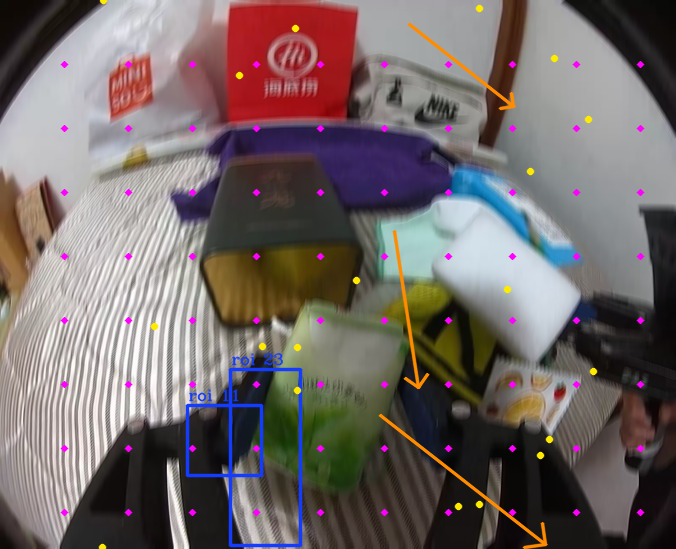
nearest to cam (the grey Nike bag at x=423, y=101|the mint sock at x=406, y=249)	The mint sock
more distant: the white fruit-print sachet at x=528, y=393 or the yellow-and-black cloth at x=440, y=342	The yellow-and-black cloth
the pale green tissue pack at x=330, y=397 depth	3.6 inches
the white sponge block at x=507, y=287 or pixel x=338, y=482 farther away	The white sponge block at x=507, y=287
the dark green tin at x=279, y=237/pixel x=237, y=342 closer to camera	The dark green tin at x=279, y=237
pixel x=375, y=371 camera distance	3.8 inches
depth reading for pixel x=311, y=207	5.2 inches
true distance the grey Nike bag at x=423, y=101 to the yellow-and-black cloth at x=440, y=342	19.6 inches
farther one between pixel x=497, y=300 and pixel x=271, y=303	Pixel x=271, y=303
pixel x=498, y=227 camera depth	4.9 inches
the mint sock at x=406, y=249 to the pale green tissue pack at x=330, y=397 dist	6.2 inches
